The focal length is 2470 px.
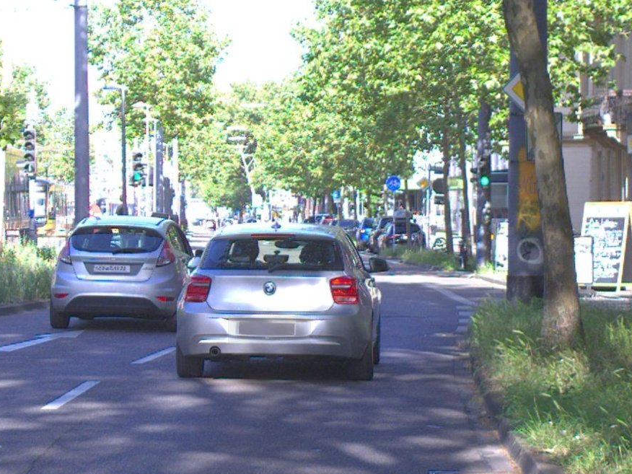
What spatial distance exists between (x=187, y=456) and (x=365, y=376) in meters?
7.17

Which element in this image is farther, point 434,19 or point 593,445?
point 434,19

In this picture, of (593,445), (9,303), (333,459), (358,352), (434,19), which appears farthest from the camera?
(434,19)

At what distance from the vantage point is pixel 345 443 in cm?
1650

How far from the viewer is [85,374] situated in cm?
2302

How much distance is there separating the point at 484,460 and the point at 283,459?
127 centimetres

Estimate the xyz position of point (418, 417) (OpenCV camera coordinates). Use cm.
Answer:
(76, 133, 1845)

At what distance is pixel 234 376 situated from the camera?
22.7 meters

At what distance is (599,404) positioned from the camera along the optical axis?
17.4 meters

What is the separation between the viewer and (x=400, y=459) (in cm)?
1552

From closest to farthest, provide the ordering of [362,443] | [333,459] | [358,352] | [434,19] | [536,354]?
1. [333,459]
2. [362,443]
3. [536,354]
4. [358,352]
5. [434,19]

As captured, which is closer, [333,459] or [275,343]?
[333,459]

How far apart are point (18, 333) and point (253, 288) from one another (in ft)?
29.1

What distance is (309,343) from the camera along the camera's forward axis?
21.0m

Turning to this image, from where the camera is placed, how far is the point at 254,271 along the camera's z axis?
21.2m

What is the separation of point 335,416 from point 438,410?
3.30 ft

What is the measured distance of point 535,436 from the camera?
51.1 ft

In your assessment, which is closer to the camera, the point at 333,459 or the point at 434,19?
the point at 333,459

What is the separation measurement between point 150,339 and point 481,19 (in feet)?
84.9

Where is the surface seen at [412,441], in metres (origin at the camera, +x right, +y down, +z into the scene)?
(0.64, 1.36, 16.61)

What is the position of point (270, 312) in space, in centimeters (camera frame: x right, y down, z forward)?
(-39, 64, 2111)

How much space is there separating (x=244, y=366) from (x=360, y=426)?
412 centimetres

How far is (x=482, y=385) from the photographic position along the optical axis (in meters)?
21.9
